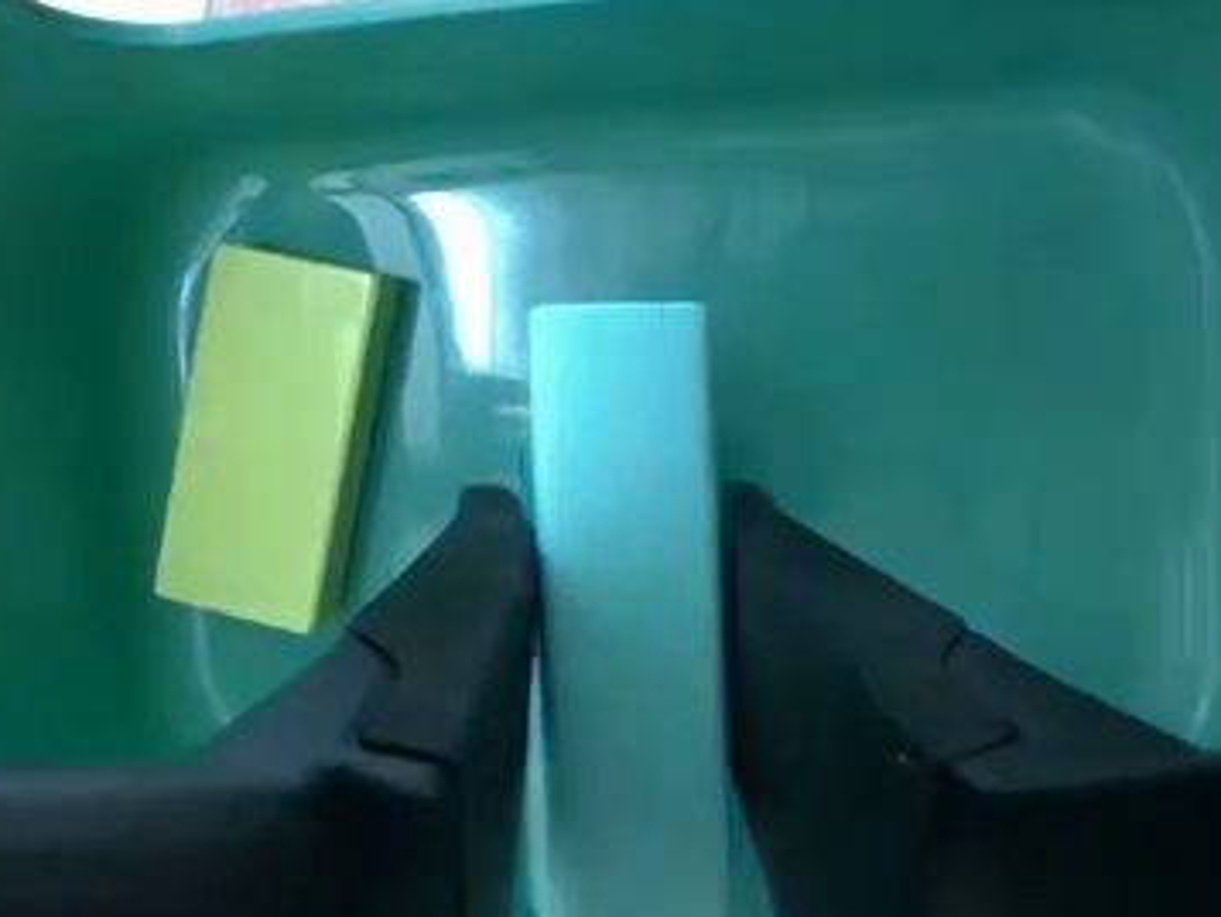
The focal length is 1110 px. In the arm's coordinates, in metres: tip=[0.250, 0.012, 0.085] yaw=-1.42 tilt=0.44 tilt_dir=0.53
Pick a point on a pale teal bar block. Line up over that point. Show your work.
Pale teal bar block: pixel (624, 467)
Where the gripper would land: (611, 547)
Error right in the picture: about 0.002 m
Error up in the picture: about 0.008 m
Picture right, in the arm's axes = (cos(yaw), sin(yaw)) = (cos(-1.42), sin(-1.42)) = (0.150, -0.989)
Picture up, in the arm's axes = (-sin(yaw), cos(yaw)) = (0.989, 0.150)
Move = error right * picture right + error up * picture up = 0.002 * (0.150, -0.989) + 0.008 * (0.989, 0.150) = (0.008, -0.001) m
New position = tip + move = (0.250, 0.012) + (0.008, -0.001) = (0.258, 0.011) m
Length of the move = sqrt(0.008^2 + (-0.001)^2) = 0.008 m
Lined up to begin with (within 0.02 m)? 0.008 < 0.02, so yes
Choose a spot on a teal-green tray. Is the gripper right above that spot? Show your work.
Teal-green tray: pixel (429, 18)
Where the gripper would land: (611, 547)
Error right in the picture: about -0.024 m
Error up in the picture: about 0.062 m
Picture right, in the arm's axes = (cos(yaw), sin(yaw)) = (cos(-1.42), sin(-1.42)) = (0.150, -0.989)
Picture up, in the arm's axes = (-sin(yaw), cos(yaw)) = (0.989, 0.150)
Move = error right * picture right + error up * picture up = -0.024 * (0.150, -0.989) + 0.062 * (0.989, 0.150) = (0.058, 0.033) m
New position = tip + move = (0.250, 0.012) + (0.058, 0.033) = (0.308, 0.045) m
Length of the move = sqrt(0.058^2 + 0.033^2) = 0.067 m
Lined up (within 0.02 m)? 0.067 >= 0.02, so no
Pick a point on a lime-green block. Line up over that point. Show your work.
Lime-green block: pixel (275, 439)
Where the gripper would land: (611, 547)
Error right in the picture: about -0.059 m
Error up in the picture: about 0.009 m
Picture right, in the arm's axes = (cos(yaw), sin(yaw)) = (cos(-1.42), sin(-1.42)) = (0.150, -0.989)
Picture up, in the arm's axes = (-sin(yaw), cos(yaw)) = (0.989, 0.150)
Move = error right * picture right + error up * picture up = -0.059 * (0.150, -0.989) + 0.009 * (0.989, 0.150) = (0.000, 0.060) m
New position = tip + move = (0.250, 0.012) + (0.000, 0.060) = (0.250, 0.072) m
Length of the move = sqrt(0.000^2 + 0.060^2) = 0.060 m
Lined up to begin with (within 0.02 m)? 0.060 >= 0.02, so no
